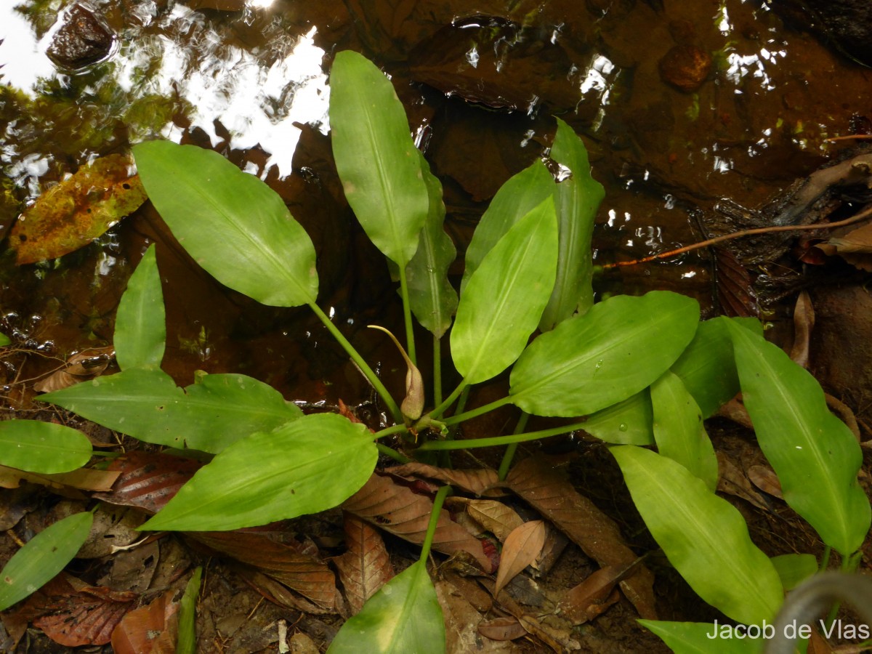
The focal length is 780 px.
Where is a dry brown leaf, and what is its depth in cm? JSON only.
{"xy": [583, 525], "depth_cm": 35.2}
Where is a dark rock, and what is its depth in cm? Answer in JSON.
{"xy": [685, 67], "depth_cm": 44.5}
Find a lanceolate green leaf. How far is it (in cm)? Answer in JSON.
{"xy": [178, 408], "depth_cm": 31.5}
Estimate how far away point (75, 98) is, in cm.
40.9
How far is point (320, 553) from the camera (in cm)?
34.2
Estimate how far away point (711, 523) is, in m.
0.304
